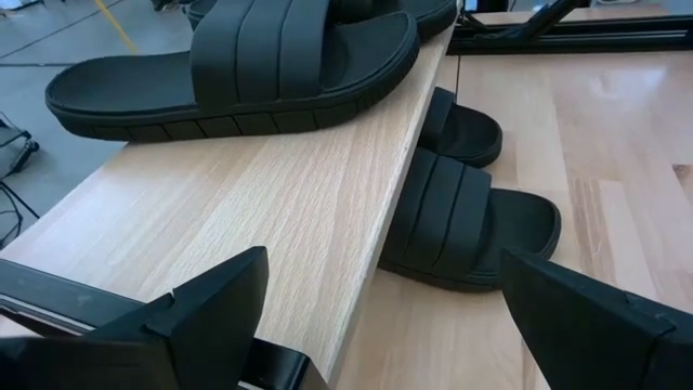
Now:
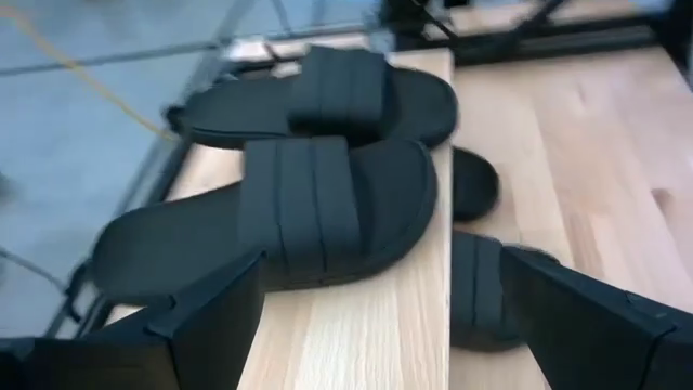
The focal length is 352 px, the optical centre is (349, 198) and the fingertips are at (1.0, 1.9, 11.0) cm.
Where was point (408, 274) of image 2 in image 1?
[369, 122]
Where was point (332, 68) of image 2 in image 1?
out of view
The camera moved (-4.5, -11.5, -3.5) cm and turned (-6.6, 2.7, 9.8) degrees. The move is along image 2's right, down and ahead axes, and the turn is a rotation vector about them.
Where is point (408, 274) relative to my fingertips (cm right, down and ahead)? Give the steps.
In image 1: (369, 122)
Lens distortion: small
Without the rotation = (369, 122) rotated by (6.6, -2.7, -9.8) degrees = (336, 78)
Parallax in y = 78 - 274 = -196 px
Pixels from centre = 78 - 198 = -120 px
Depth = (focal length * move down - pixels from centre * move ahead) / parallax = (352 * (-11.5) - (-120) * (-3.5)) / (-196) = (-4048 - 420) / (-196) = -4468 / (-196) = 22.8 cm
Right of the camera = (x - centre x) * depth / focal length = (408 - 349) * 22.8 / 352 = 3.8 cm
Down from the camera = (y - centre y) * depth / focal length = (274 - 198) * 22.8 / 352 = 4.9 cm
Offset = (right, down, depth) - fingertips = (3.8, 4.9, 22.8) - (1.0, 1.9, 11.0) = (2.8, 3.0, 11.8) cm
Between the fingers? no
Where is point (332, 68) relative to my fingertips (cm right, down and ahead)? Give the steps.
In image 1: out of view, so can't triangulate
Depth: about 30.1 cm
Right of the camera = (x - centre x) * depth / focal length = (332 - 349) * 30.1 / 352 = -1.5 cm
Down from the camera = (y - centre y) * depth / focal length = (68 - 198) * 30.1 / 352 = -11.1 cm
Offset = (right, down, depth) - fingertips = (-1.5, -11.1, 30.1) - (1.0, 1.9, 11.0) = (-2.5, -13.0, 19.1) cm
Between the fingers? no
